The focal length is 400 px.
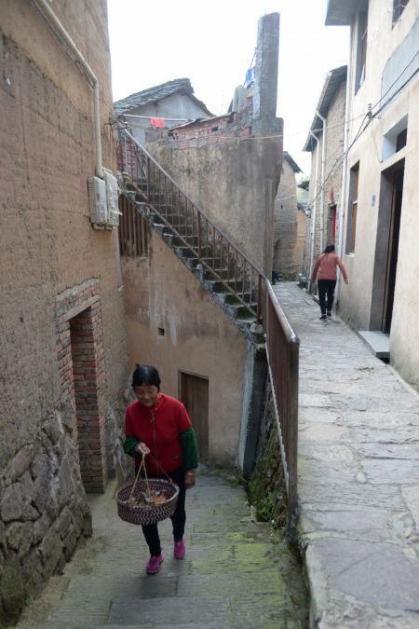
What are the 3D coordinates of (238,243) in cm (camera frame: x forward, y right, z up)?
(728, 53, 128)

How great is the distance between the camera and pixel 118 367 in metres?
6.20

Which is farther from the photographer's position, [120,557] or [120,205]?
[120,205]

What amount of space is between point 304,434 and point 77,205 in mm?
3320

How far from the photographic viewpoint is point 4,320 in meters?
2.69

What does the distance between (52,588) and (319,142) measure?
1423cm

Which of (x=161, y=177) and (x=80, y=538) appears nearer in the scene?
(x=80, y=538)

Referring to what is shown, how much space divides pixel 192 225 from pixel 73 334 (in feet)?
11.1

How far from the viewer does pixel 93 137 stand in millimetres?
4965

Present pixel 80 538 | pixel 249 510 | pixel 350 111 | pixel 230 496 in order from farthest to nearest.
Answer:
pixel 350 111
pixel 230 496
pixel 249 510
pixel 80 538

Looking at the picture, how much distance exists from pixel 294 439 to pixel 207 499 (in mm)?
3659

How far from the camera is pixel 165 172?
6.91m

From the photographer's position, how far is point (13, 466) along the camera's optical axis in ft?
8.96

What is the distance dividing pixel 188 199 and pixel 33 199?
12.6 ft

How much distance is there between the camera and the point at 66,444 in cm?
372

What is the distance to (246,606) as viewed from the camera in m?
2.45

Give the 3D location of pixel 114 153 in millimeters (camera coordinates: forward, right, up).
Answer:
(6270, -1472, 2510)

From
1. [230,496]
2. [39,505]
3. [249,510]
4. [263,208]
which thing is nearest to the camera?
[39,505]

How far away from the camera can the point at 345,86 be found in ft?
33.4

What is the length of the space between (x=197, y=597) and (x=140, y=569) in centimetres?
68

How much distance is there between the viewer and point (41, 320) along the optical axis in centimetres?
329

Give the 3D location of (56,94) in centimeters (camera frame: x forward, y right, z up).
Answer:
(376, -143, 205)
